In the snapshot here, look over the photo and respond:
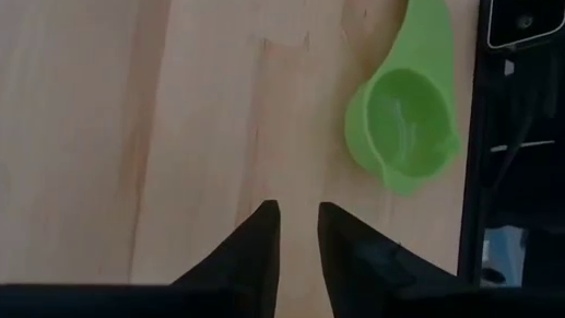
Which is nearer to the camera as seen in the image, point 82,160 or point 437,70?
point 82,160

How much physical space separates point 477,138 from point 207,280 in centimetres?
22.9

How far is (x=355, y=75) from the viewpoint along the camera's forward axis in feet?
0.668

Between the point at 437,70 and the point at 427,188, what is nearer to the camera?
the point at 437,70

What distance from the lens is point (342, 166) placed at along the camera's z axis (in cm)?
19.9

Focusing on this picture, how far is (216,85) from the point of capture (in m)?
0.175

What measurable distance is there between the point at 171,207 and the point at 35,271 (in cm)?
6.1

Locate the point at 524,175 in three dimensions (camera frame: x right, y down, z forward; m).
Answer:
(0.151, 0.010, 0.223)

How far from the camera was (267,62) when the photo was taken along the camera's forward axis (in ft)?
0.606

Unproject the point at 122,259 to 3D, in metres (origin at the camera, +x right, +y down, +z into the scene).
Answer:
(-0.072, 0.046, 0.157)

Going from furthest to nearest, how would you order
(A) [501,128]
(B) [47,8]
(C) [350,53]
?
(A) [501,128] > (C) [350,53] > (B) [47,8]

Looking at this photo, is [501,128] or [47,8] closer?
[47,8]

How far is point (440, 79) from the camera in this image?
0.193 m

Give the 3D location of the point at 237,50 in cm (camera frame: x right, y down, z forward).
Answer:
(-2.3, -5.5, 17.9)

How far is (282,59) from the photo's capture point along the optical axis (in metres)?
0.188

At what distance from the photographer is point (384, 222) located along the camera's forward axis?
0.683ft

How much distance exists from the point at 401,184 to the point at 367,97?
0.045 metres

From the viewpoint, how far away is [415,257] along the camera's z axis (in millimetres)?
72

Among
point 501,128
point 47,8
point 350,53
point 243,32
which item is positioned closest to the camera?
point 47,8

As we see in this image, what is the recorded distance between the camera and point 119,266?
0.157m

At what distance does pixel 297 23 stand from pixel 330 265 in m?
0.142

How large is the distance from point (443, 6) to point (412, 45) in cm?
4.7

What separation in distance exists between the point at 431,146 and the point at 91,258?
0.574 ft
